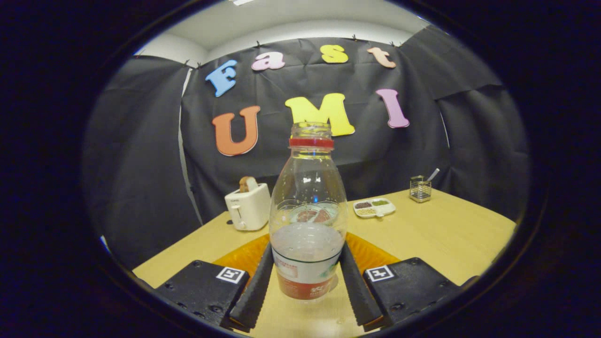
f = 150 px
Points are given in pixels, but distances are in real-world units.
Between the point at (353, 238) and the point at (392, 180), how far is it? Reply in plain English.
The point at (392, 180) and the point at (353, 238) sit about 31.7 in from each other.
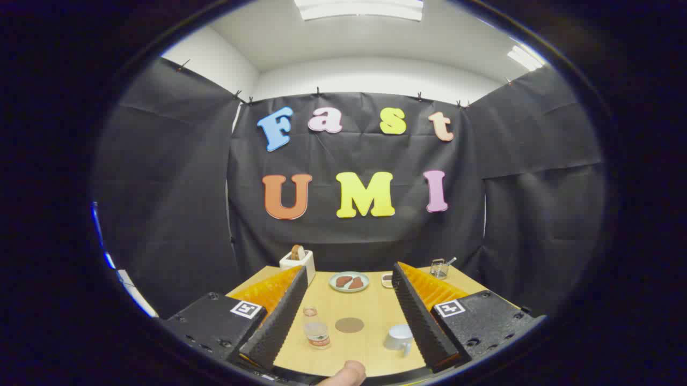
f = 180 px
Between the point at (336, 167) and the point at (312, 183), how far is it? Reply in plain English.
The point at (312, 183) and the point at (336, 167) sit about 7.4 in from each other.
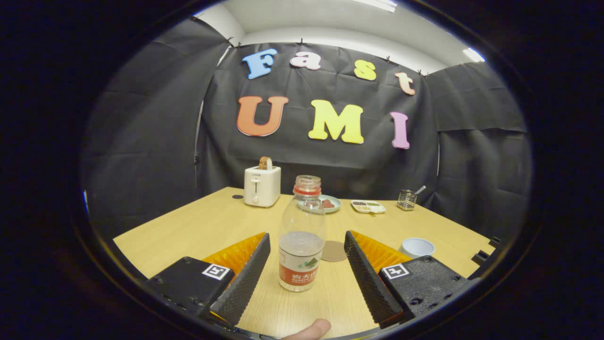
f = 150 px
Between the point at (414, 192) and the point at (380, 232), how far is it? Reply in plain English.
The point at (380, 232) and the point at (414, 192) sit about 16.3 in from each other.
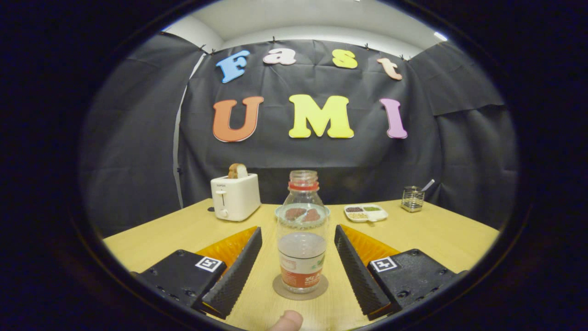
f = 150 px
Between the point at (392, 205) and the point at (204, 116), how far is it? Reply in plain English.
The point at (204, 116) and the point at (392, 205) sit about 46.0 in from each other.
